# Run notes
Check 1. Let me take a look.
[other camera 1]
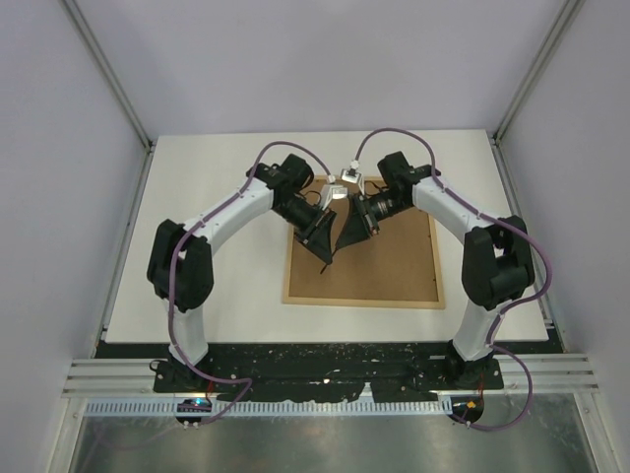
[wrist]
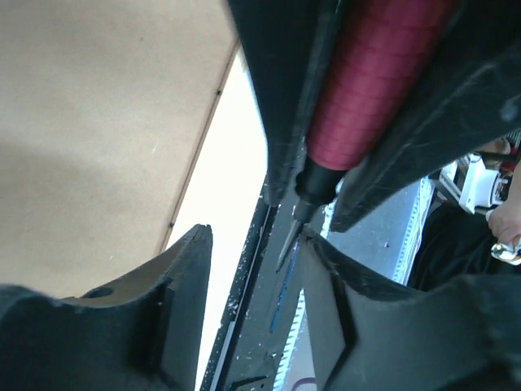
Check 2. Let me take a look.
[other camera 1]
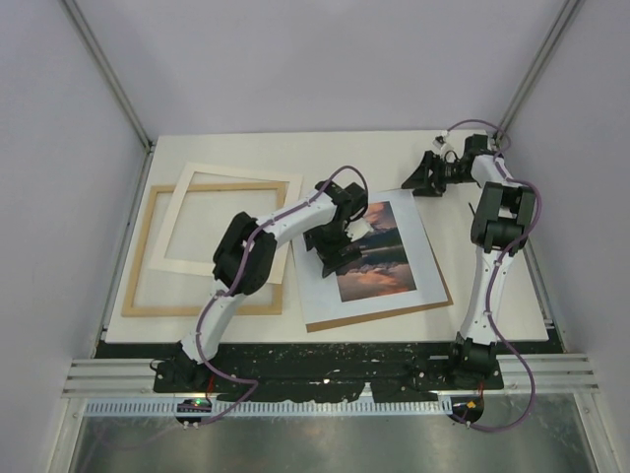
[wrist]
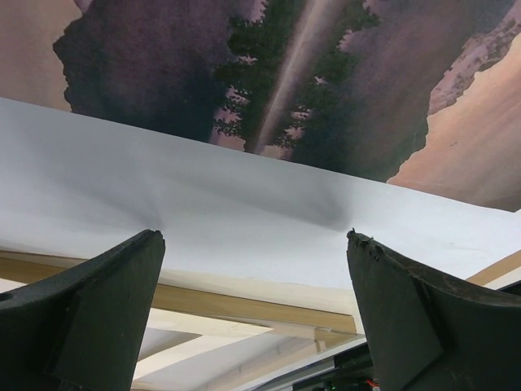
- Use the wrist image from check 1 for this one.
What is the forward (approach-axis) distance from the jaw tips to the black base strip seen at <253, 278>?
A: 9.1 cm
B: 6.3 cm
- A
